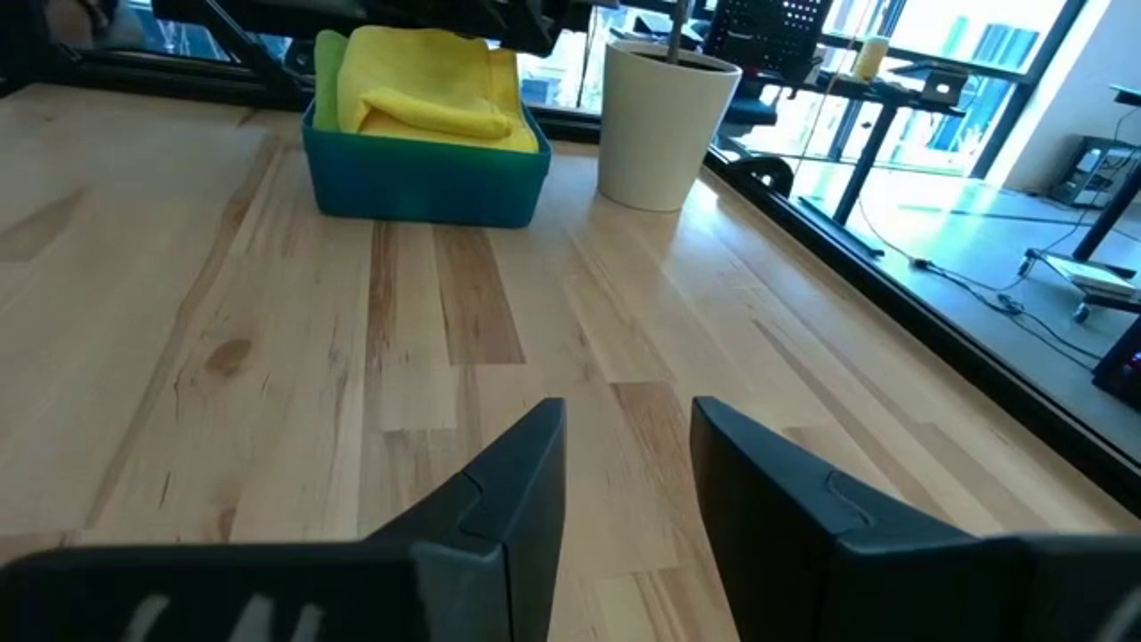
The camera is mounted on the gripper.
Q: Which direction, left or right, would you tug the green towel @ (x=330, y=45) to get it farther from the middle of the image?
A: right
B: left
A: B
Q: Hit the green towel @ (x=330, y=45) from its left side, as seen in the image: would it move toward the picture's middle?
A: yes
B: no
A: A
